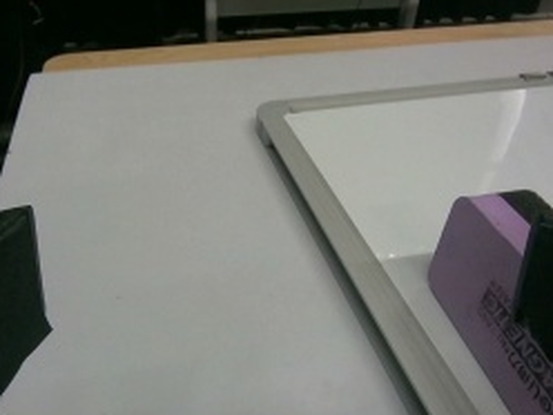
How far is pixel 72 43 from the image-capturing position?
1.77 m

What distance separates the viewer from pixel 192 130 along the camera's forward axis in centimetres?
32.9

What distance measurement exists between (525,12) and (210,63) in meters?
2.74

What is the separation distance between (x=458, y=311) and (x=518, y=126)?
191 mm

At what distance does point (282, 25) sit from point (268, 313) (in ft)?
5.83

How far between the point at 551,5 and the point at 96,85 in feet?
9.79

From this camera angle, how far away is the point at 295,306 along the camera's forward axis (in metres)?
0.22

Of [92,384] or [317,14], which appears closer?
[92,384]

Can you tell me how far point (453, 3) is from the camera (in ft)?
8.16

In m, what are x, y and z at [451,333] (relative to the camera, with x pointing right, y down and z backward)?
(0.070, 0.051, -0.201)

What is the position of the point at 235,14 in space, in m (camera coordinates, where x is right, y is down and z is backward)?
(-0.151, -0.692, -1.728)

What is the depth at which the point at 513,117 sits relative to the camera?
348mm

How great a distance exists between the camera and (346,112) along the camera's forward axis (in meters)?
0.34

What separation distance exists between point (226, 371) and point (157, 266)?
0.07 metres

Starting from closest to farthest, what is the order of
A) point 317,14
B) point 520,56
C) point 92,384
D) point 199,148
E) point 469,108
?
point 92,384
point 199,148
point 469,108
point 520,56
point 317,14

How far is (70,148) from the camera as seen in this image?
1.006 feet

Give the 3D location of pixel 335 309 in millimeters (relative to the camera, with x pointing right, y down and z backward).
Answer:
(25, 45, -217)

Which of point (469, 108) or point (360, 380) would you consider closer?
point (360, 380)

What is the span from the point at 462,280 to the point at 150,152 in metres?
0.20

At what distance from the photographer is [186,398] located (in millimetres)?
178

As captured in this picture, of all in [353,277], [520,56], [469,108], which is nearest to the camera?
[353,277]

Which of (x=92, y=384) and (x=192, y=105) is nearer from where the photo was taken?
(x=92, y=384)

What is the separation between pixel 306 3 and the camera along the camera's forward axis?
1772mm
